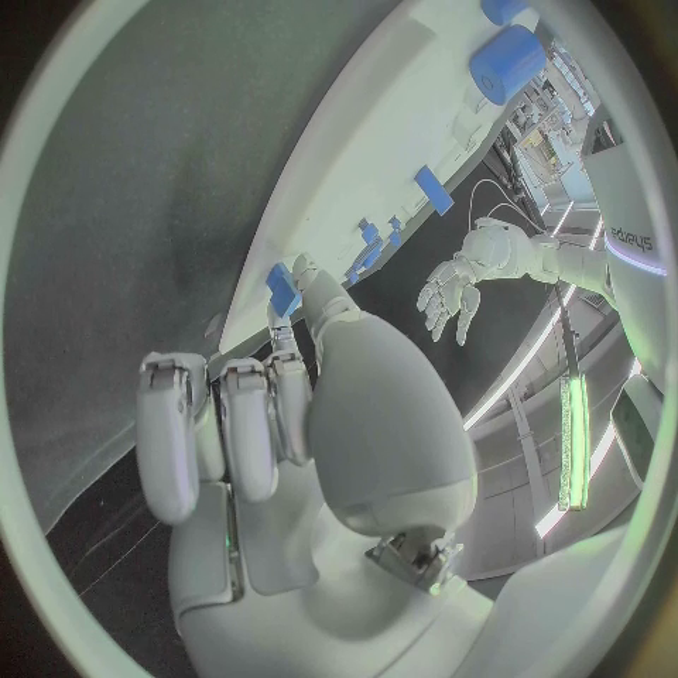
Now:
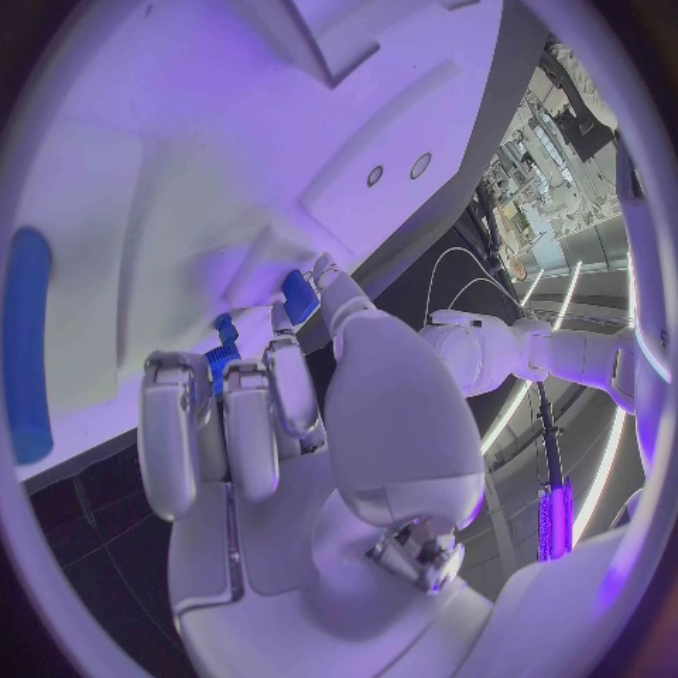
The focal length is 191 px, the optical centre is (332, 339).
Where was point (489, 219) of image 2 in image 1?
[510, 153]
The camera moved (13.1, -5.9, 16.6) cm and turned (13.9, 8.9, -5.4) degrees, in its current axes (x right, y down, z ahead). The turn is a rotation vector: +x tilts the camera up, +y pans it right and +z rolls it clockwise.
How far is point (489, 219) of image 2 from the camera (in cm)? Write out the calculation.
In image 1: (510, 153)
Lens distortion: too large to triangulate
Depth ~ 46.3 cm
